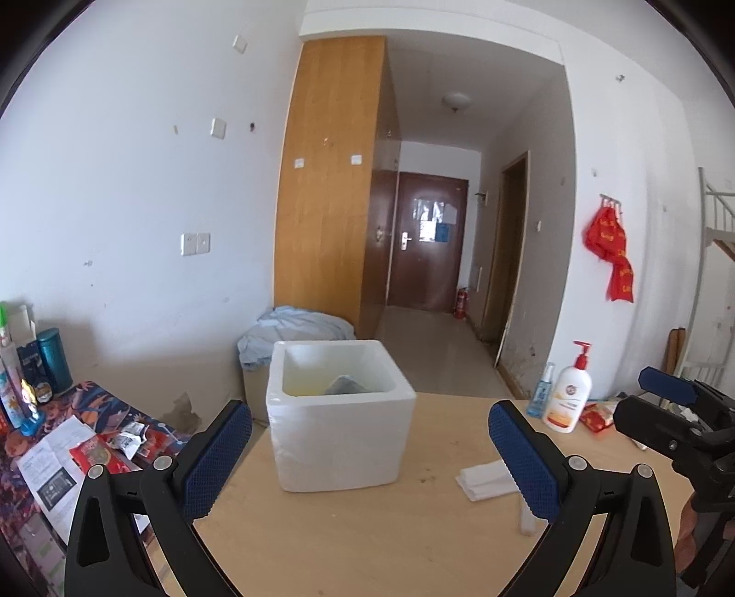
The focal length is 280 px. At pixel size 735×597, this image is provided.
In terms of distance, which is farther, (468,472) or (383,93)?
(383,93)

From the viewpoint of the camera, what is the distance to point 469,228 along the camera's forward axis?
3.773 meters

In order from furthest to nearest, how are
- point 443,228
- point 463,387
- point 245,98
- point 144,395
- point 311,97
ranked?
point 443,228 > point 463,387 > point 311,97 > point 245,98 > point 144,395

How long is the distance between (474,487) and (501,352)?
7.628 ft

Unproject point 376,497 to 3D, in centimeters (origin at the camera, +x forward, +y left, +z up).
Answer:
(34.0, -1.0, -24.9)

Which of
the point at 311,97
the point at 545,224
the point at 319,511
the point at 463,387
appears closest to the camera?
the point at 319,511

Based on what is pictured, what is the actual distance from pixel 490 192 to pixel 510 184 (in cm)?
57.6

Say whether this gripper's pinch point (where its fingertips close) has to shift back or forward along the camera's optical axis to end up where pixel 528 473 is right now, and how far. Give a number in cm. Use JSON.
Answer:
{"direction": "back", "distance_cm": 6.0}

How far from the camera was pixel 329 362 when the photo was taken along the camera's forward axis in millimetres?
451

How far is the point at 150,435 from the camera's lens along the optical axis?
1.073 ft

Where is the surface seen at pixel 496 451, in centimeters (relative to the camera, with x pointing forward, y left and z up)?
(43.4, -22.9, -23.7)

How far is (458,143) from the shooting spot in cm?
327.8

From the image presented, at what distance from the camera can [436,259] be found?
3.970 metres

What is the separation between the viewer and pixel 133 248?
0.653m

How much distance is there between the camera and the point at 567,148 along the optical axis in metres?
1.247

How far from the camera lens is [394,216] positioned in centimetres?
387.0

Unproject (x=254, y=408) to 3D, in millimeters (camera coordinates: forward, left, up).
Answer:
(1468, 653, -509)

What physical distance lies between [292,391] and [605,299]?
1.943 metres

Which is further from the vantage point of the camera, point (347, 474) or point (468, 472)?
point (468, 472)

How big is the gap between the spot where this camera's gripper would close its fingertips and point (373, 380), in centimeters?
30.0

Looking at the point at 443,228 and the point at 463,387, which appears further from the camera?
the point at 443,228

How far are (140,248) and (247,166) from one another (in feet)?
2.516

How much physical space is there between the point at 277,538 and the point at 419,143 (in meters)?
4.398

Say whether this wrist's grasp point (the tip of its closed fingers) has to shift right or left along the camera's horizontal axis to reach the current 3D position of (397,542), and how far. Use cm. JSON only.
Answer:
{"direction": "right", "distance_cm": 3.5}

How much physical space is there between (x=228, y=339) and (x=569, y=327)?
6.550 feet

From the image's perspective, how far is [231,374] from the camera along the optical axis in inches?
53.83

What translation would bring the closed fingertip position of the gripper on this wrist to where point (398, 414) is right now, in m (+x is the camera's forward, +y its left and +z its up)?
(0.190, -0.035, -0.077)
